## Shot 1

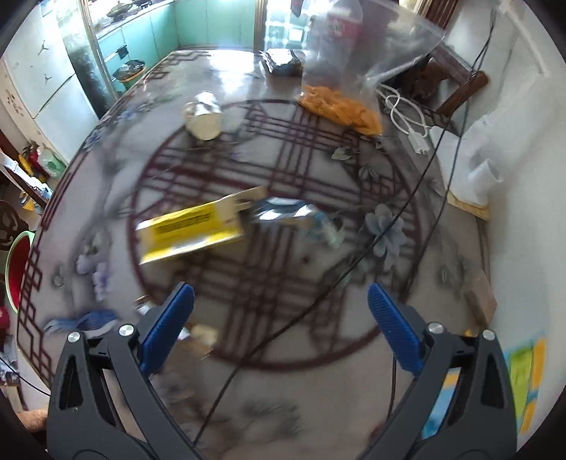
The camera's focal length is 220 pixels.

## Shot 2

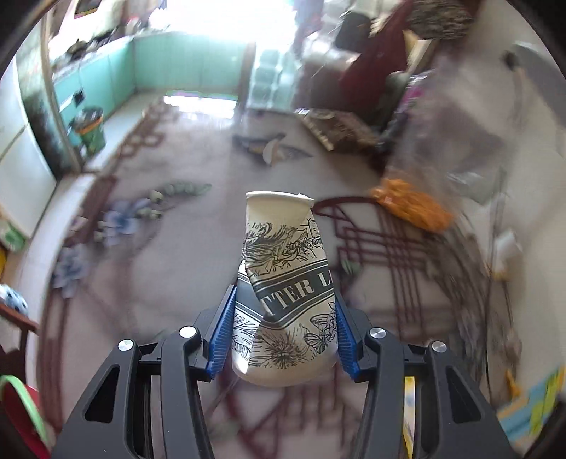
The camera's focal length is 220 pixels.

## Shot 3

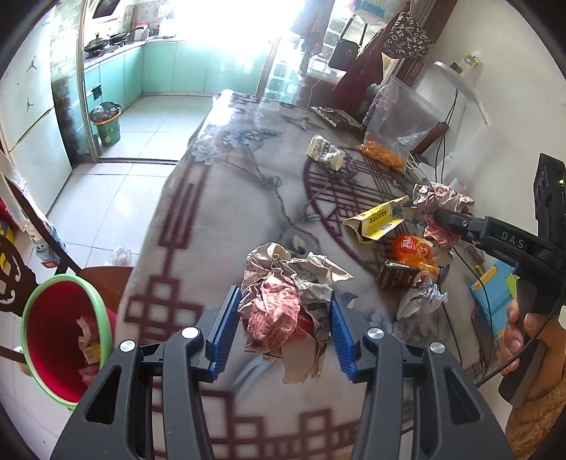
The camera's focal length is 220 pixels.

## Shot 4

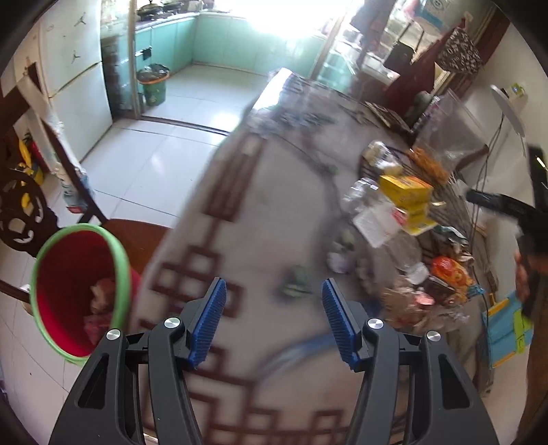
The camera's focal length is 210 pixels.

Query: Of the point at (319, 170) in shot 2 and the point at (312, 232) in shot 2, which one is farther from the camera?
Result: The point at (319, 170) in shot 2, I'd say.
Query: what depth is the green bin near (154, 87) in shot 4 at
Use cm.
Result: Close to 124.7cm.
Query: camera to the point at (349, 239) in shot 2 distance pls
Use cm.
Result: Roughly 27.3cm from the viewpoint.
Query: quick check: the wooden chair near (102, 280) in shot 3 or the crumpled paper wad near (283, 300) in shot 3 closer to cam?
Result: The crumpled paper wad is nearer the lens.
